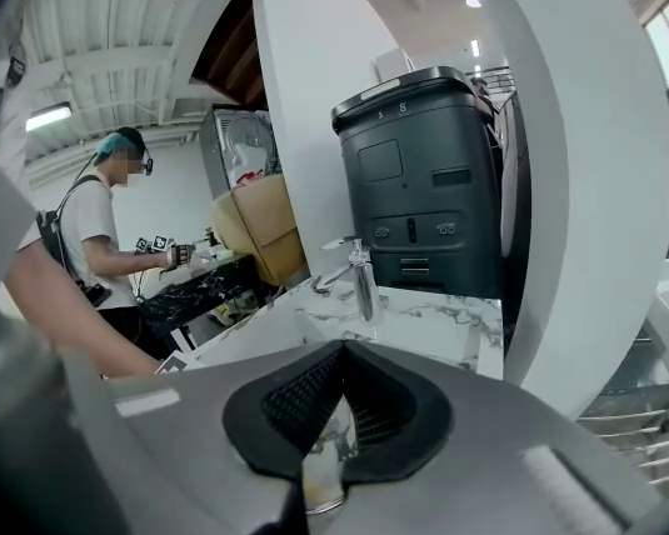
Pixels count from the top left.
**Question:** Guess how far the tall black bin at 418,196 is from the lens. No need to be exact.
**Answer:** 0.54 m.

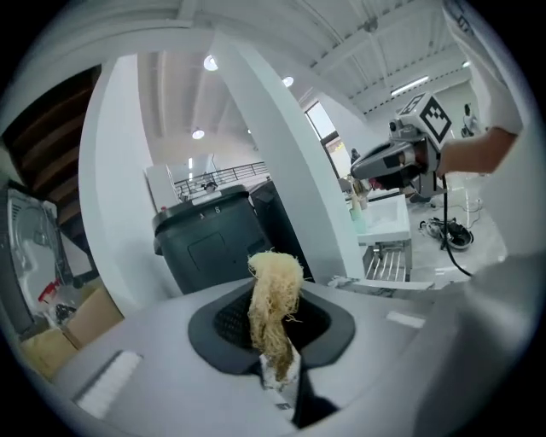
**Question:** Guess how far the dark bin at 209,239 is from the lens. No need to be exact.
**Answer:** 0.53 m.

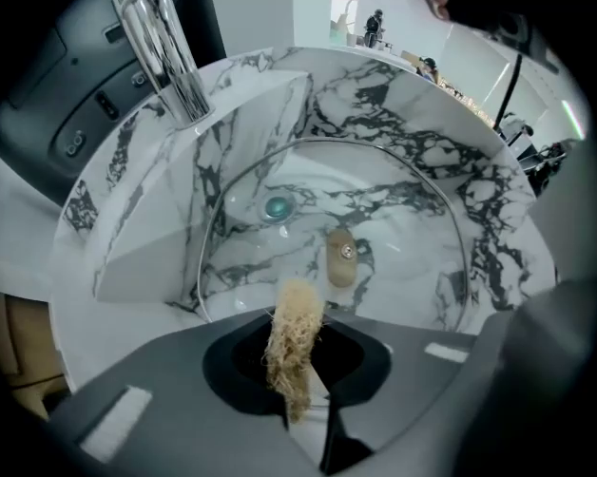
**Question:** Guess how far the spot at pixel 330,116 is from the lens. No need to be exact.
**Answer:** 0.22 m.

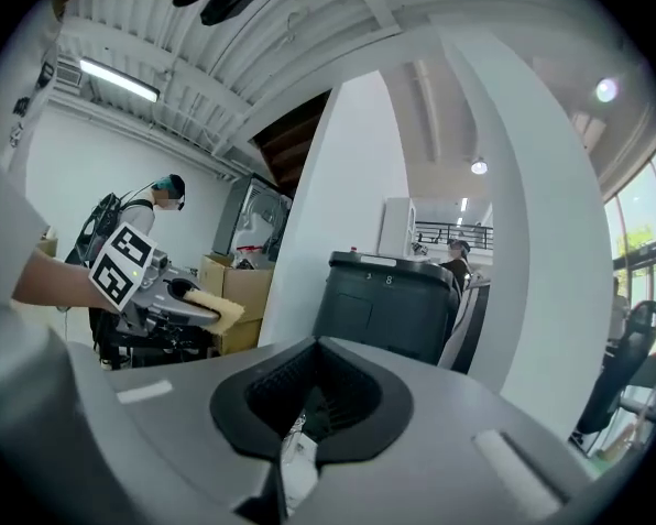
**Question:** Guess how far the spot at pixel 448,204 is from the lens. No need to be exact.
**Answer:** 4.29 m.

